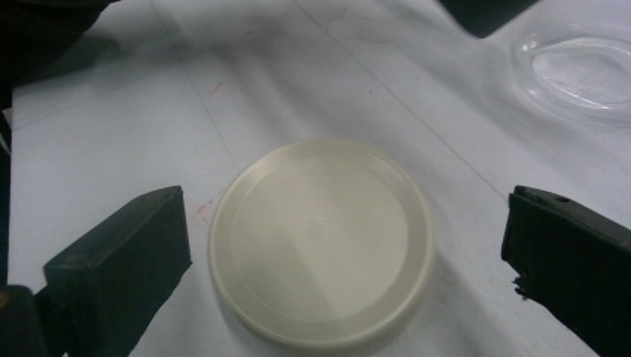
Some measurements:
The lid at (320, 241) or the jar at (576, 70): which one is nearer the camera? The lid.
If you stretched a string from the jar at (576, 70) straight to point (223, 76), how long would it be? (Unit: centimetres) Approximately 20 cm.
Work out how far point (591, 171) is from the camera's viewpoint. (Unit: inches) Approximately 5 in.
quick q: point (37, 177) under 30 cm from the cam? Yes.
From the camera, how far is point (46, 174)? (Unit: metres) Approximately 0.17 m.
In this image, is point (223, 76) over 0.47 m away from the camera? No.
